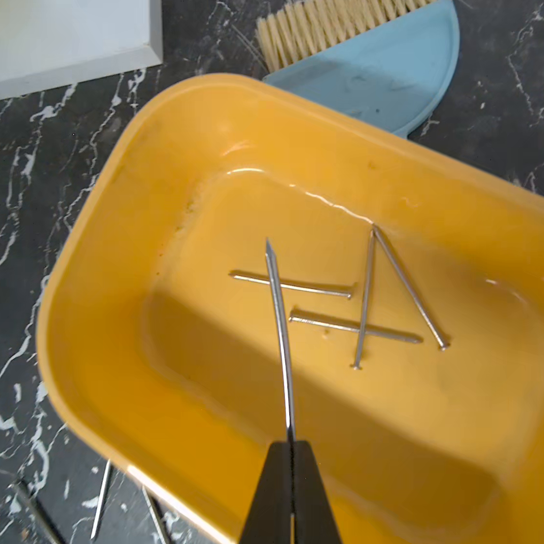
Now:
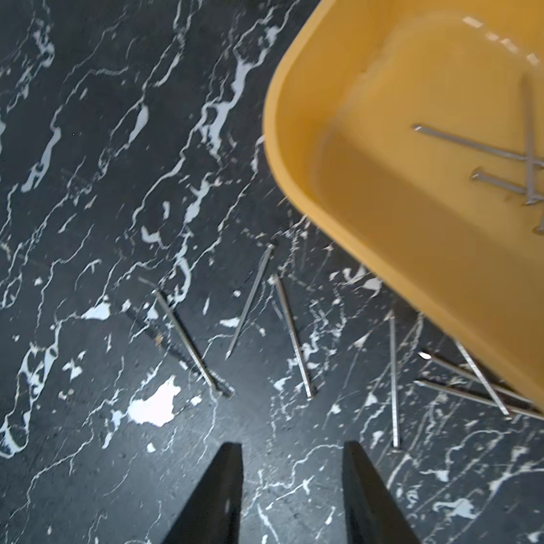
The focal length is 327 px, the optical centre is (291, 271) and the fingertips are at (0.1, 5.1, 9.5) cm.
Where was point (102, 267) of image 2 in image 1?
out of view
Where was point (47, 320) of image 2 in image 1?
out of view
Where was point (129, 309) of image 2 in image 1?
out of view
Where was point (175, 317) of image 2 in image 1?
[37, 507]
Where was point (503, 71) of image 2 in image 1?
[301, 210]
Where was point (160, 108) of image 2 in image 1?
[1, 287]
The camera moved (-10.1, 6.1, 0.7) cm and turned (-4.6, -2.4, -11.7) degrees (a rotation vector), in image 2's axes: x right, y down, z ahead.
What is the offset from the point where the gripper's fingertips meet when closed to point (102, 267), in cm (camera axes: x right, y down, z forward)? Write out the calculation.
Same point in image 1: out of view, so can't triangulate
Depth by eye ≈ 23.5 cm
Right of the camera = (x - centre x) · depth / focal length = (102 - 291) · 23.5 / 327 = -13.6 cm
Down from the camera = (y - centre y) · depth / focal length = (267 - 271) · 23.5 / 327 = -0.3 cm
Offset = (right, down, depth) - fingertips = (-13.6, -0.3, 23.5) - (0.1, 5.1, 9.5) = (-13.7, -5.4, 14.0) cm
Between the fingers? no
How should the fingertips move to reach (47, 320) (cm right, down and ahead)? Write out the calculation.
Same point in image 1: out of view, so can't triangulate
Depth by eye ≈ 23.9 cm
Right of the camera ≈ -17.9 cm
Down from the camera ≈ 3.3 cm
Offset = (right, down, depth) - fingertips = (-17.9, 3.3, 23.9) - (0.1, 5.1, 9.5) = (-18.0, -1.8, 14.4) cm
Between the fingers? no
